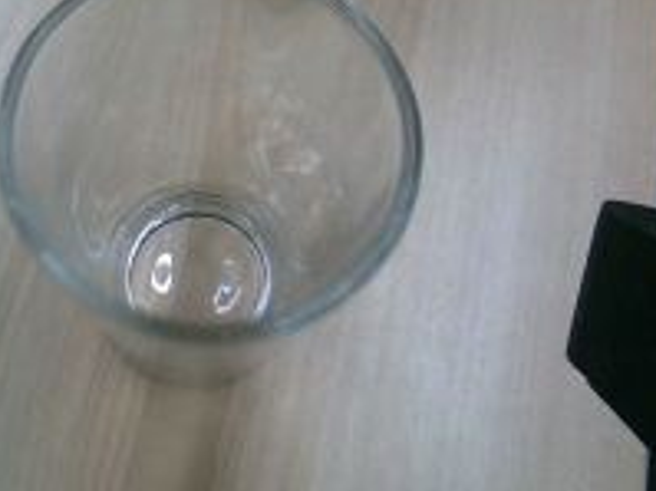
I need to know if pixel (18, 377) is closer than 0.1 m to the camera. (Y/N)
N
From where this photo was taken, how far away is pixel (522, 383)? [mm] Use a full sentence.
Pixel (522, 383) sits 221 mm from the camera.
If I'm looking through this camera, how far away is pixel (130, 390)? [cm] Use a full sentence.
The distance between the lens and pixel (130, 390) is 19.9 cm.
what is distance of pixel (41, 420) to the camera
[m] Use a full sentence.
The depth of pixel (41, 420) is 0.192 m.
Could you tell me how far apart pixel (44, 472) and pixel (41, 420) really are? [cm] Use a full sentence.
The straight-line distance between pixel (44, 472) and pixel (41, 420) is 1.4 cm.
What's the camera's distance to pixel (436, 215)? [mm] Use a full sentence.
The range from the camera to pixel (436, 215) is 229 mm.
